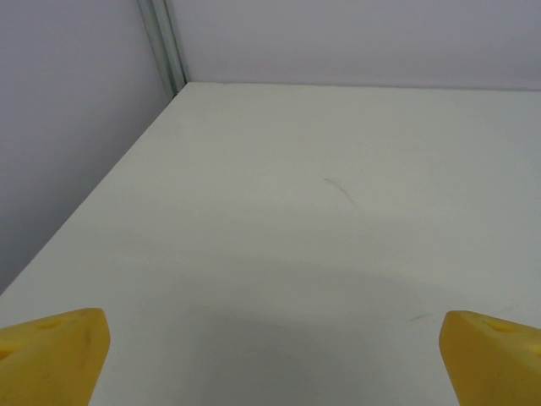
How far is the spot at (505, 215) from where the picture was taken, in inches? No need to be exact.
10 in.
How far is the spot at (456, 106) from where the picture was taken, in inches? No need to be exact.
15 in.
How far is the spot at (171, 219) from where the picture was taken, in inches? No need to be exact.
12 in.
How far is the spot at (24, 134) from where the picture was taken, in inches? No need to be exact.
13 in.
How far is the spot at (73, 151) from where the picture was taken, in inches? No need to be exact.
15 in.
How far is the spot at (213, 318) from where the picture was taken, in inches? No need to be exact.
9 in.
